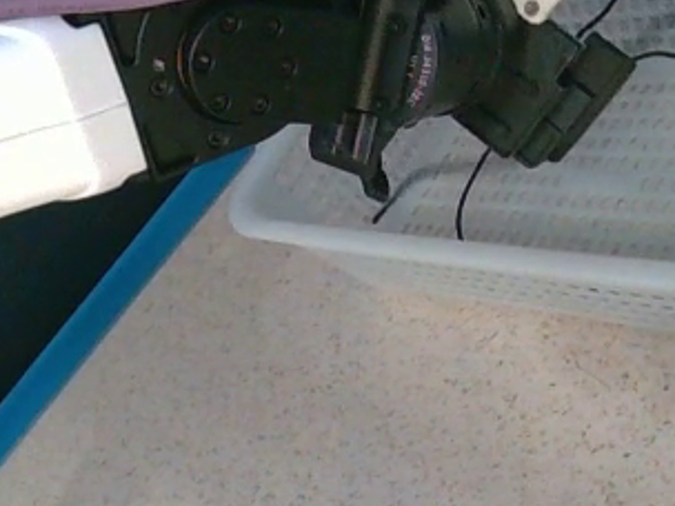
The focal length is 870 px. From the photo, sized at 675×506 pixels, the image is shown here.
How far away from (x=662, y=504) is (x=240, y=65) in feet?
0.913

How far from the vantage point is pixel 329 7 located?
0.903 feet

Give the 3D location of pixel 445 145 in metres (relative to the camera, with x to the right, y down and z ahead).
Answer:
(0.076, -0.075, 0.622)

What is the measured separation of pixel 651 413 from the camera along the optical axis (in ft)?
1.382

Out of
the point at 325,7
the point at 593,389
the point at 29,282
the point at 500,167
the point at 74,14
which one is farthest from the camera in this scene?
the point at 29,282

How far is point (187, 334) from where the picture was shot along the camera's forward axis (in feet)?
2.128

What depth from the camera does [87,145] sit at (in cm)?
25.5

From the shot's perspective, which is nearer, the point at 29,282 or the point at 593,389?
the point at 593,389

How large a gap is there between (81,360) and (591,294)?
0.453 m

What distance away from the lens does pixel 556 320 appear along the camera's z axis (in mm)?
486

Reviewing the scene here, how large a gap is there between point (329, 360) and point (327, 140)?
278 mm

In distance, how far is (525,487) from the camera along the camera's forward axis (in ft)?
1.413

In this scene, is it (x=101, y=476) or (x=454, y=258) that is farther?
(x=101, y=476)

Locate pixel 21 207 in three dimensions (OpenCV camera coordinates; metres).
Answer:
(-0.093, -0.013, 0.257)

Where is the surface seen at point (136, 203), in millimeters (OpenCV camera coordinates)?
(-181, -44, 789)

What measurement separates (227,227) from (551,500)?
378 mm

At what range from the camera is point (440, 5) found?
301mm

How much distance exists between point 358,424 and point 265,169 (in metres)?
0.166

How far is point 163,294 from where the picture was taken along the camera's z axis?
69.9cm

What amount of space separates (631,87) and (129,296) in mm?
426

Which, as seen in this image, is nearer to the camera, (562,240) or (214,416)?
(562,240)

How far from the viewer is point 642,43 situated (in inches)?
22.21

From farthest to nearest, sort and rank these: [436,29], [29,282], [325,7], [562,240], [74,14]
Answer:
[29,282] → [562,240] → [436,29] → [325,7] → [74,14]
